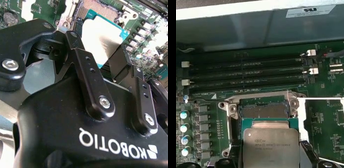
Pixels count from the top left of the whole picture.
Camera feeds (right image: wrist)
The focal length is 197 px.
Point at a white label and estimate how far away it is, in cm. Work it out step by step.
Pixel: (310, 11)
Endpoints: (286, 13), (332, 9)
Apparent size = √((332 − 286)² + (13 − 9)²) = 46 px
Actual size ≈ 3.0 cm
Depth = focal length × actual size ÷ apparent size = 197 × 3.0 ÷ 46 = 12.8 cm
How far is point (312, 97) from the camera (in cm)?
22.7
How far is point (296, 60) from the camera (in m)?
0.23
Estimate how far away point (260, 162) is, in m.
0.15
